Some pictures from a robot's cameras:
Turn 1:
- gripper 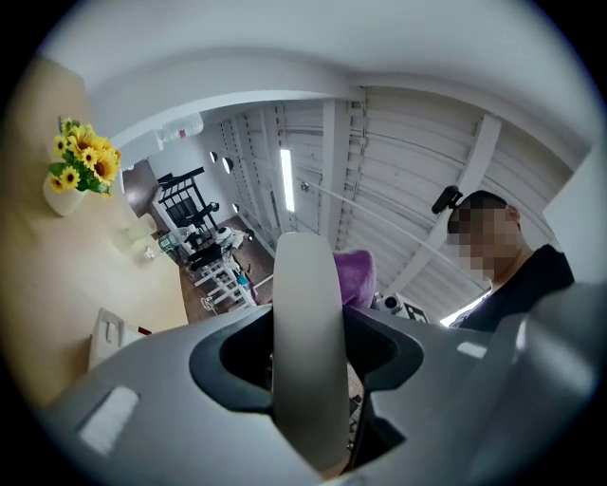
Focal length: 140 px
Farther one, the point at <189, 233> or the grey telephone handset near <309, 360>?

It would be the point at <189, 233>.

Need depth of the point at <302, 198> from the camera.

3.40 m or so.

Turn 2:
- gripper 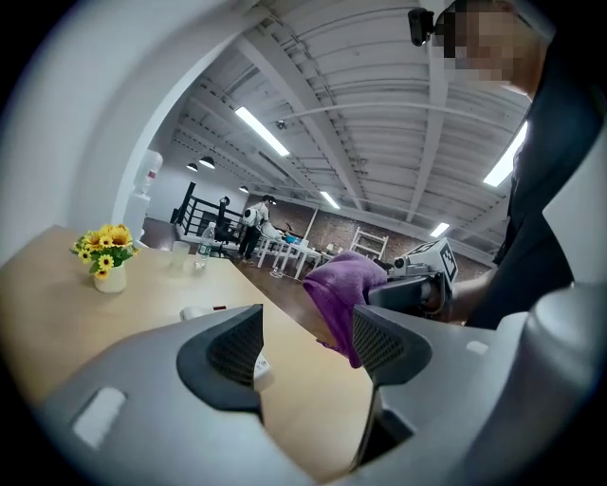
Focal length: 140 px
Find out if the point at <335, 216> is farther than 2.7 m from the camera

yes

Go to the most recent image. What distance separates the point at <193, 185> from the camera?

Its depth is about 3.17 m.

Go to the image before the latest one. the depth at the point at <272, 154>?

Close to 3.14 m.

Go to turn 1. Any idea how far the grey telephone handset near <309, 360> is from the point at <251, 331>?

Somewhere around 0.04 m.

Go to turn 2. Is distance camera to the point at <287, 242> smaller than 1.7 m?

no

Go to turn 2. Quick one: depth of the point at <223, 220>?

The camera is 2.60 m from the point at <223, 220>.

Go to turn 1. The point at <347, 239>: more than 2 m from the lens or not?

yes

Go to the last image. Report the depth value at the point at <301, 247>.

That's 3.64 m.

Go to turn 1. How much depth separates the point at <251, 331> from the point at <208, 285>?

Around 3.12 m deeper.

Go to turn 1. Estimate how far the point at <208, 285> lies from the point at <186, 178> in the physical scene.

Just about 2.80 m.

